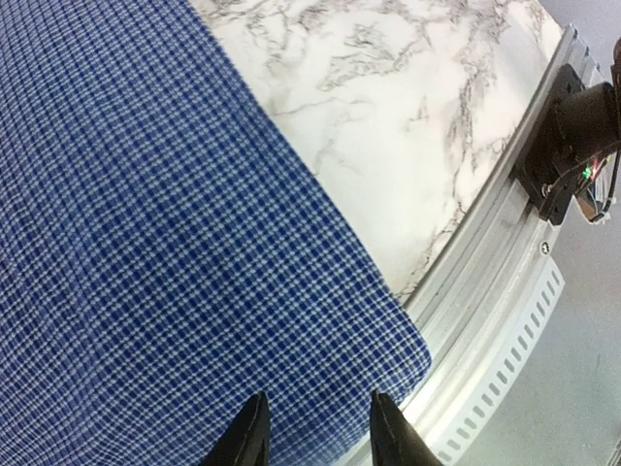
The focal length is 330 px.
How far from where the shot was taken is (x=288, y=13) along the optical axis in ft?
0.570

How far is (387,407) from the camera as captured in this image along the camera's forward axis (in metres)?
0.080

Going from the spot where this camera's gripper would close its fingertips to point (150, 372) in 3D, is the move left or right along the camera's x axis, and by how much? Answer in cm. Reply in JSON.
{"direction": "left", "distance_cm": 8.4}

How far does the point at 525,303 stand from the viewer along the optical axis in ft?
0.702

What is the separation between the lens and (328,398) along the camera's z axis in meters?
0.156

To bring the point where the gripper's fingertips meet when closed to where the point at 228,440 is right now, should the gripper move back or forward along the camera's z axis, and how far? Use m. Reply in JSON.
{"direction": "back", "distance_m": 0.027}

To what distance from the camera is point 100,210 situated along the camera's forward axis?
0.138 metres

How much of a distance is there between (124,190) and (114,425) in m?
0.122

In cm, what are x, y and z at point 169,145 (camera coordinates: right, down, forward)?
(-7.4, -4.8, 14.9)

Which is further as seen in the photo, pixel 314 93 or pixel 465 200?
pixel 465 200

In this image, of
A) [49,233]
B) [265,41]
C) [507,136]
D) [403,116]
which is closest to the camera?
[49,233]

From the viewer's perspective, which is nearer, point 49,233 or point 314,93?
point 49,233

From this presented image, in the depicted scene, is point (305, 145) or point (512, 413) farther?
point (512, 413)

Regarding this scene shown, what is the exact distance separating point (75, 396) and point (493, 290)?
0.267m

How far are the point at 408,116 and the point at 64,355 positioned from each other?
0.791ft

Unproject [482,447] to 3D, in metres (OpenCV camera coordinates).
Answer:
(0.131, 0.164, 0.200)

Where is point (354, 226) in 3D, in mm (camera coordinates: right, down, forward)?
(21, -7, 177)

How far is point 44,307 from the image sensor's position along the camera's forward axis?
0.414 feet

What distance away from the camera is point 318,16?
0.179 m

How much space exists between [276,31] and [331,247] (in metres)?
0.135

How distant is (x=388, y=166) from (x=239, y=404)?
155mm

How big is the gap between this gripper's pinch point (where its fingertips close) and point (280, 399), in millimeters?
71

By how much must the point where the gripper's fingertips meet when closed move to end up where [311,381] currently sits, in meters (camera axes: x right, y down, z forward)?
(-0.003, 0.019, 0.064)

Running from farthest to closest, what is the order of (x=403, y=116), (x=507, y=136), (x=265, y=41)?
(x=507, y=136) → (x=403, y=116) → (x=265, y=41)

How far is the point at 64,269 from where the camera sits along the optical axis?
13.2cm

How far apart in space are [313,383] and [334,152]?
12.3 cm

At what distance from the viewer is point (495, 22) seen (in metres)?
0.226
